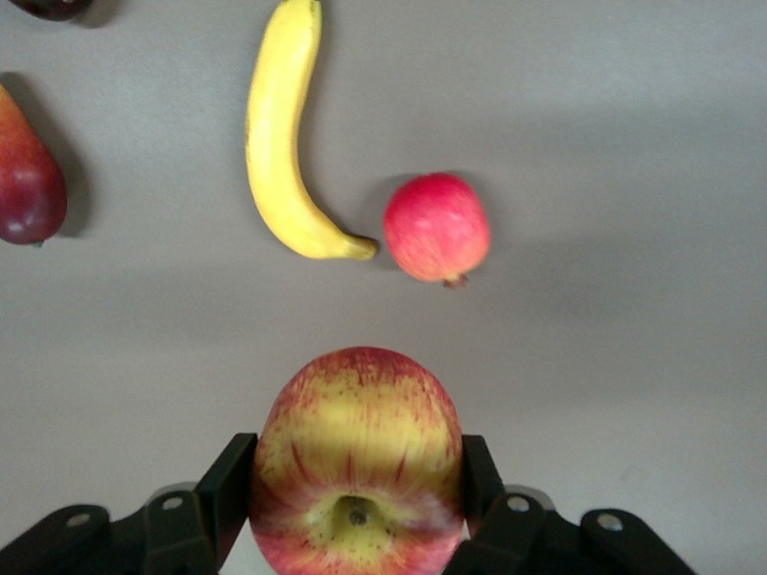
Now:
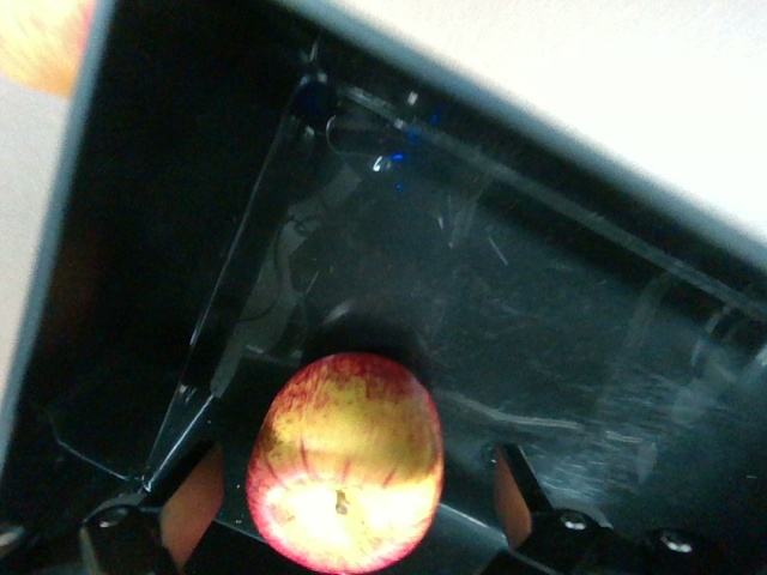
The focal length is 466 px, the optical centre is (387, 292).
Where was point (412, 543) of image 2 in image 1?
moved
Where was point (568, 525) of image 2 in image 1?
on the gripper
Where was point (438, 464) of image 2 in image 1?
moved
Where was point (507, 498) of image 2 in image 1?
on the gripper
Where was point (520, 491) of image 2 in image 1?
on the gripper
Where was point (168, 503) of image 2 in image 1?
on the gripper
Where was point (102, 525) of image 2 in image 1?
on the gripper
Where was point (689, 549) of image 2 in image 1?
on the gripper
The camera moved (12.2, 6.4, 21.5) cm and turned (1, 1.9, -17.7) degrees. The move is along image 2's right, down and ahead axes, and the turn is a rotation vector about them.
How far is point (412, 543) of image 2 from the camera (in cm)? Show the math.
Match in image 1: it moved, so can't triangulate
Depth ≈ 15.7 cm
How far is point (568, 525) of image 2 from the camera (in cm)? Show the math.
Match in image 1: it moves with the camera, so can't triangulate
Depth ≈ 10.3 cm
